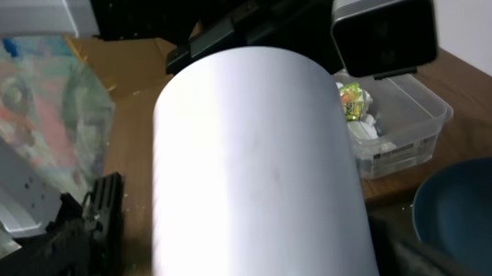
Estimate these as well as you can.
(1) Must the end effector translate rightward to align with the dark blue plate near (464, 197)? (Y/N)
Solution: Y.
(2) How far away does the dark blue plate sit from the point where this was shot?
Solution: 0.380m.
